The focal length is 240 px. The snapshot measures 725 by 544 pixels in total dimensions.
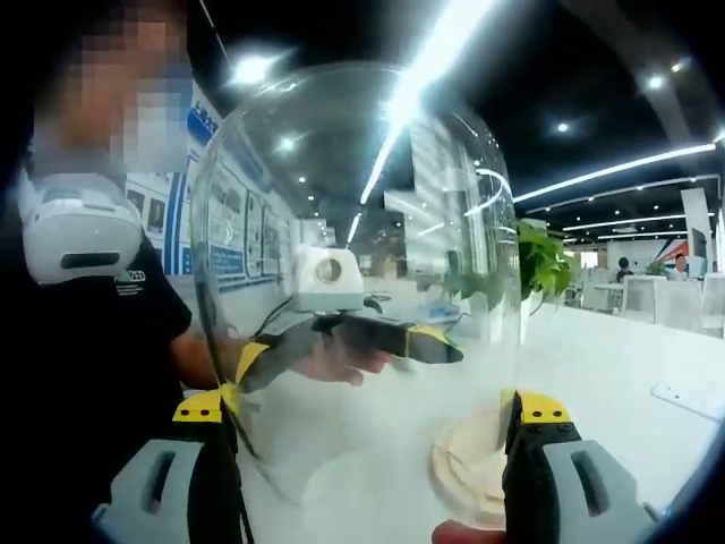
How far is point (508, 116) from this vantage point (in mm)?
2052

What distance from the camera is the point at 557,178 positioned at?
2.90 m

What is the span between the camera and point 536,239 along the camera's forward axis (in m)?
0.42

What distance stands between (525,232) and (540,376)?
29.8 cm

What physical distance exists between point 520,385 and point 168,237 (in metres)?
2.02

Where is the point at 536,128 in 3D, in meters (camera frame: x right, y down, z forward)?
(2.098, -1.920, 2.063)

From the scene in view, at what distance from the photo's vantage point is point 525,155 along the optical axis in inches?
106.10

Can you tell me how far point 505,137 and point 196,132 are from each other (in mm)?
3585

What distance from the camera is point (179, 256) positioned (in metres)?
1.41

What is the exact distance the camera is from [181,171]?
1312mm

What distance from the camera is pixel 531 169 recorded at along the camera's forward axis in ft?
9.69

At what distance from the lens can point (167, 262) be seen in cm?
125.1

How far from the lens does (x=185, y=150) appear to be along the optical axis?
4.215 ft

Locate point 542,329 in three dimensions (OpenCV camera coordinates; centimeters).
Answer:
(52.7, 15.6, 59.7)

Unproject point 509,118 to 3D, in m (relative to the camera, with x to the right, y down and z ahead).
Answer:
(1.677, -1.963, 2.082)
